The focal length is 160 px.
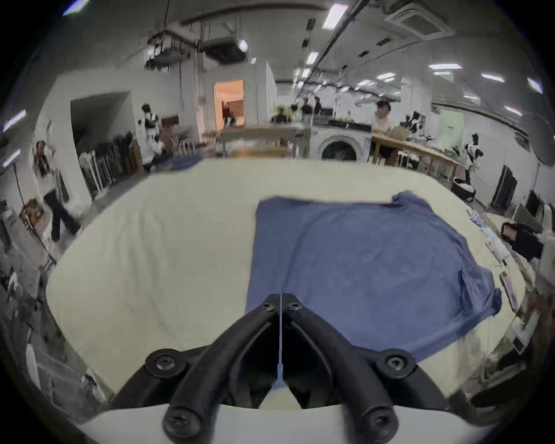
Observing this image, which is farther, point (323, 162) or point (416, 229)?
point (323, 162)

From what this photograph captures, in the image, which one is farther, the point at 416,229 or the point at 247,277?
the point at 416,229

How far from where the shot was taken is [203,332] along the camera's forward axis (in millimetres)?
187

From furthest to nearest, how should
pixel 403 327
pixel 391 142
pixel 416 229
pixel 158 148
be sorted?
pixel 158 148 > pixel 391 142 > pixel 416 229 > pixel 403 327

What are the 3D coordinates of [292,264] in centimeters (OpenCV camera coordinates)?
(2.7, 7.6, 29.2)

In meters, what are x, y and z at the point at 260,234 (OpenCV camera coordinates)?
(-0.038, 0.027, 0.359)

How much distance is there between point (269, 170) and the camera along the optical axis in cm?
73.9

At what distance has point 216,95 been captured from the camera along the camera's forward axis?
4.727 metres

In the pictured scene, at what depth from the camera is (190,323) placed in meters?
0.195

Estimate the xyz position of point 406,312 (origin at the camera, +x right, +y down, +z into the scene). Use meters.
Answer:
(0.218, 0.153, 0.194)

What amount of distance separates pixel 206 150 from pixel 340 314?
198.22 inches

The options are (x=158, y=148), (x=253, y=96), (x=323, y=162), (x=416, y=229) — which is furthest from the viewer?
(x=253, y=96)

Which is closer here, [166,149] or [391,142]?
[391,142]

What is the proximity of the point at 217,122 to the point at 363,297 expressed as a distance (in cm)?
693.5

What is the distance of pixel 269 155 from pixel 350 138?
2.635 ft

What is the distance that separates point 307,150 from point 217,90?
5966 mm

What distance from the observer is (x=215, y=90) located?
458.2cm

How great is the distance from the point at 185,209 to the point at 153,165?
11.009ft

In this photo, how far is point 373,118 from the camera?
1.769 meters

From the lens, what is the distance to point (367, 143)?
4.179 ft

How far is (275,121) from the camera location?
2409mm

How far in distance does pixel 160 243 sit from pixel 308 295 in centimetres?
34.5

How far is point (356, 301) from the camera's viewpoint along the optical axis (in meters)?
0.227
